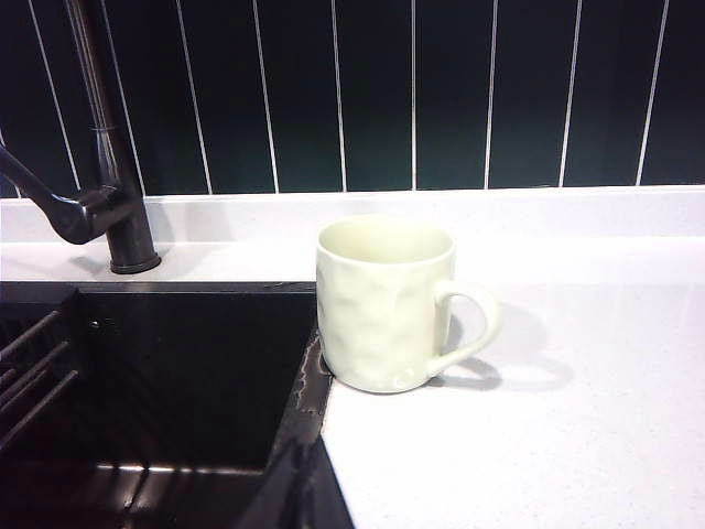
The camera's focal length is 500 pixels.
What's the distance to the mug near (386, 303) from the camera position, in inches? Roughly is fine. 11 inches
Estimate the camera's range to point (577, 257). Answer in inches. Roughly is fine. 20 inches
i need the depth for point (144, 179)
Answer in inches. Roughly is fine. 23 inches
